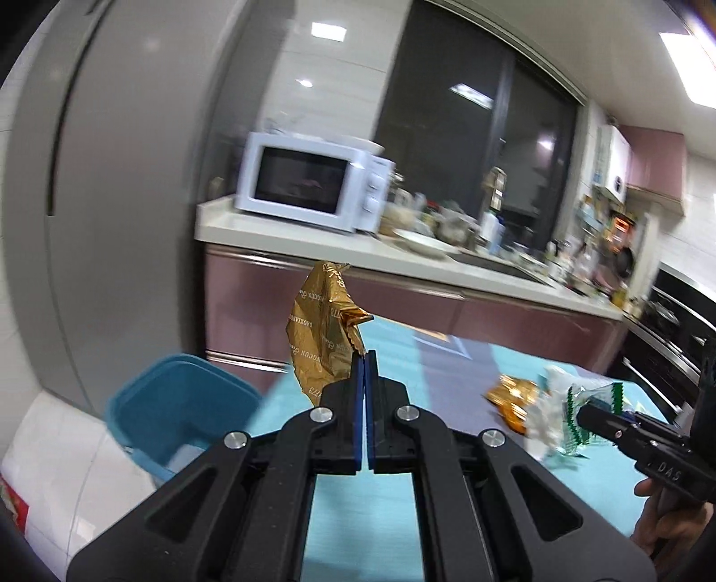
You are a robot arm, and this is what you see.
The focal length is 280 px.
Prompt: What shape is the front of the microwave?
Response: A rectangle

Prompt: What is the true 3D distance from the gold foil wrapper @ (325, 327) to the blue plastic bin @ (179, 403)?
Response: 40.8 centimeters

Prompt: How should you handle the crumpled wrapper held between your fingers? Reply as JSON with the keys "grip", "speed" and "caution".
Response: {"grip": "light but secure pinch", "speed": "slow and steady", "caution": "it is thin and could tear or slip out"}

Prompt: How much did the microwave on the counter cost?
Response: I can't tell what the microwave cost from a photo.

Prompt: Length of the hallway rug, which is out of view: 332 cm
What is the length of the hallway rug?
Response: 332 cm

